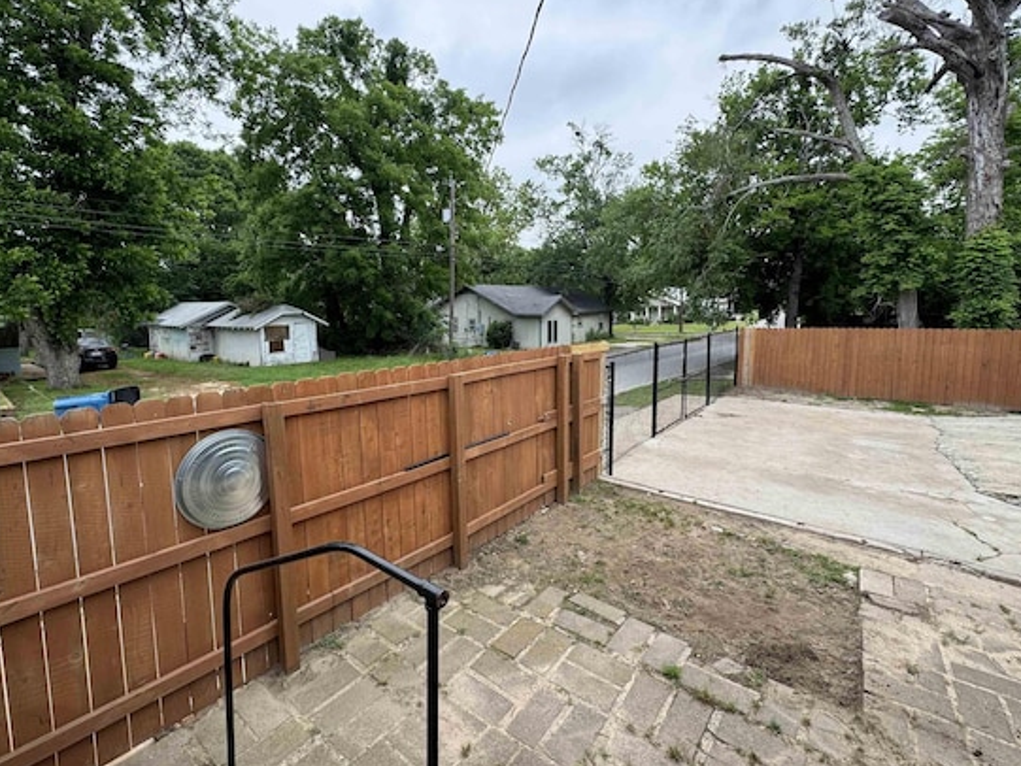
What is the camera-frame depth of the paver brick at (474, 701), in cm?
228.1
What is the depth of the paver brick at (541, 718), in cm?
217.4
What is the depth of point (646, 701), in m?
2.252
